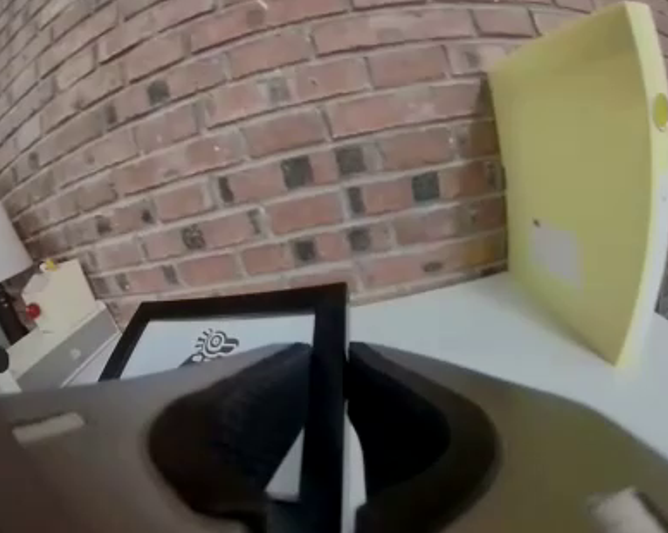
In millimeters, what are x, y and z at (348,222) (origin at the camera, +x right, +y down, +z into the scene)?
(22, -64, 375)

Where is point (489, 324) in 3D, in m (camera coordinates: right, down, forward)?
(0.201, 0.081, 0.315)

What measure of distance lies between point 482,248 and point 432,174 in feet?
0.50

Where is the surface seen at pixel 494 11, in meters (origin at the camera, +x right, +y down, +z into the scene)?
(0.250, -0.370, 0.235)

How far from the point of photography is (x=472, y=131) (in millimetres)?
317

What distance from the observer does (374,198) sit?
36.0 centimetres

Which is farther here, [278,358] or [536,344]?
[536,344]

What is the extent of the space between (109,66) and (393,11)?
1.508 feet

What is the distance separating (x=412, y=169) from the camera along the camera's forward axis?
34.2 cm

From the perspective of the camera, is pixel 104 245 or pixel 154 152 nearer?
pixel 154 152

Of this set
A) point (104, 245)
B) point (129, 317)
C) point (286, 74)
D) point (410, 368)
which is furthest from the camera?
point (129, 317)

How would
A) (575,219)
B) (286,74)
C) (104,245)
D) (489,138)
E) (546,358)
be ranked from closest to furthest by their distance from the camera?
1. (575,219)
2. (546,358)
3. (286,74)
4. (489,138)
5. (104,245)

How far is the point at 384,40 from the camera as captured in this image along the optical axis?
0.27 metres

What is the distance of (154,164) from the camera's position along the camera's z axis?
13.20 inches

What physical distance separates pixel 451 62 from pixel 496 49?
0.277 ft

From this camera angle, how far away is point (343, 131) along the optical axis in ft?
1.05

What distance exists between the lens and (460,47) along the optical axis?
0.27 m

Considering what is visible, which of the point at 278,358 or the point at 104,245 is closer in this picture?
the point at 278,358

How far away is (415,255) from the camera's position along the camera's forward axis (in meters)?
0.40

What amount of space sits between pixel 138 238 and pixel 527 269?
62.7 cm

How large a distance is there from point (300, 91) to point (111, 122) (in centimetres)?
32.4

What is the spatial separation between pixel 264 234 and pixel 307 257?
74mm

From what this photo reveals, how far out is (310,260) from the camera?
1.314 ft
